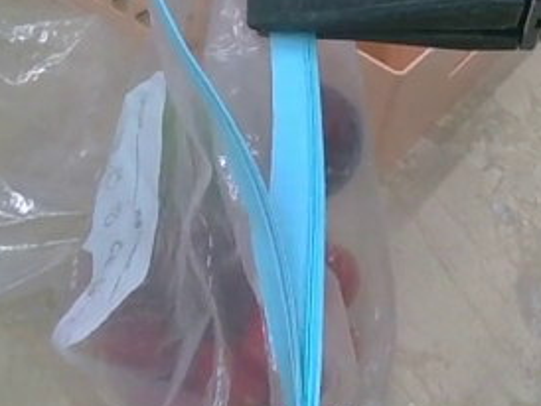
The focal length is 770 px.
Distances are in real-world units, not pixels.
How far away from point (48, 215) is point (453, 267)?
0.733 ft

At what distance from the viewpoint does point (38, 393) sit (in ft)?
1.186

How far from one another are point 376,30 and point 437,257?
0.242 metres

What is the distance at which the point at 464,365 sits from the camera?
0.396 meters

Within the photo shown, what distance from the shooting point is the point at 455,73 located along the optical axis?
0.497 m

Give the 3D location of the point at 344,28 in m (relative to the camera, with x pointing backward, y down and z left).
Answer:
(-0.224, -0.049, -0.021)

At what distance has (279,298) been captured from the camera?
154 mm

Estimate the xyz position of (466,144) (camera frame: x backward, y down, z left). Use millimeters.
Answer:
(-518, -39, -133)

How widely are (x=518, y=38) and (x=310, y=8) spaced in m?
0.062

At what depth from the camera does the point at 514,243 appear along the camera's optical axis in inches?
18.12

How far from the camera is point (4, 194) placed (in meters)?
0.379

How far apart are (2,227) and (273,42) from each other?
0.628 ft

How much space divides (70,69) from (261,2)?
0.261 m

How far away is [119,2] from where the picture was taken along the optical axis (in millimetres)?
532

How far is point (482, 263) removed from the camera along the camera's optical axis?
44.7 centimetres

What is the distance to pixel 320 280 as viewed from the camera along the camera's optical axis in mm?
154

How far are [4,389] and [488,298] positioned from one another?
259 mm

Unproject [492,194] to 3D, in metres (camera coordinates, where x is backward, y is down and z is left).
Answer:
(-0.488, -0.006, -0.143)
